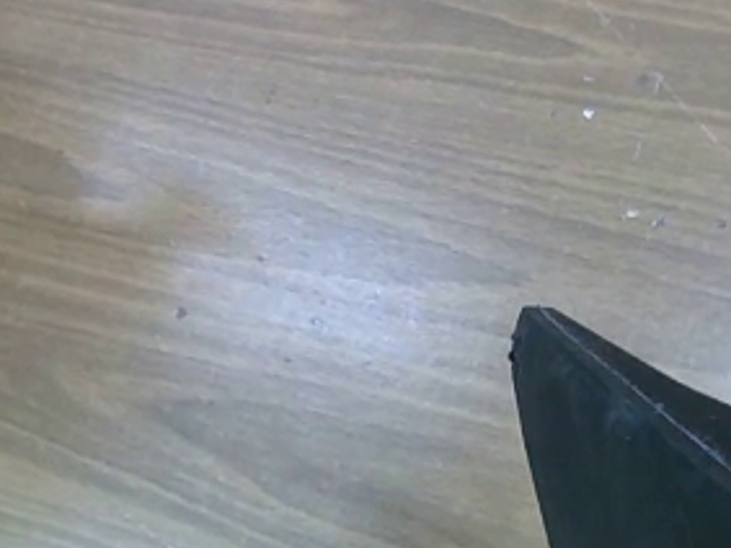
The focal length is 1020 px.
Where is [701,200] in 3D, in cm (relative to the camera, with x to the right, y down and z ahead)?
(9.4, -2.1, 29.7)

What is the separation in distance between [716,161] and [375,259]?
0.10 metres

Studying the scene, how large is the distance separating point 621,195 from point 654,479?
21.1cm

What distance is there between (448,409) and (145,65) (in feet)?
0.51

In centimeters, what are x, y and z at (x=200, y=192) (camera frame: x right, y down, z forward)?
(-5.5, -2.7, 33.2)

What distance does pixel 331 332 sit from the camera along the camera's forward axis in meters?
0.32

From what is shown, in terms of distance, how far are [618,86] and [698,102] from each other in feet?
0.07

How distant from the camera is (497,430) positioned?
0.30 m

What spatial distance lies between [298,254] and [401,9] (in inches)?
3.40

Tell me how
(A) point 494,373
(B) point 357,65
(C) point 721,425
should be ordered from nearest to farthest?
(C) point 721,425 < (A) point 494,373 < (B) point 357,65

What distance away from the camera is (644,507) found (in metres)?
0.10

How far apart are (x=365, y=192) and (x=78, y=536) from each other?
0.14 meters

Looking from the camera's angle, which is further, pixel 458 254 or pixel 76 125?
pixel 76 125

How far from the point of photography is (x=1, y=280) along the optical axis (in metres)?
0.34

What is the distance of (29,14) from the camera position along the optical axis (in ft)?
1.18

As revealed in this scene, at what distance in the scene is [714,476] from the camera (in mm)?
89

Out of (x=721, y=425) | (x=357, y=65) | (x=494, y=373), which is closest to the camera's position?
(x=721, y=425)

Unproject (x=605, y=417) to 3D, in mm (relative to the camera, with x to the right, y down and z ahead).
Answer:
(26, 15, 114)

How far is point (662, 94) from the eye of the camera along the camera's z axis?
0.30 m

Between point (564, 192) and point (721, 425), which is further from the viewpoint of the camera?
point (564, 192)

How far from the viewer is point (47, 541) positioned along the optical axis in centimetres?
32.4

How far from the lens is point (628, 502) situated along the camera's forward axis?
108 millimetres

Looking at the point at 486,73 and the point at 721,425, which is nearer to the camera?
the point at 721,425
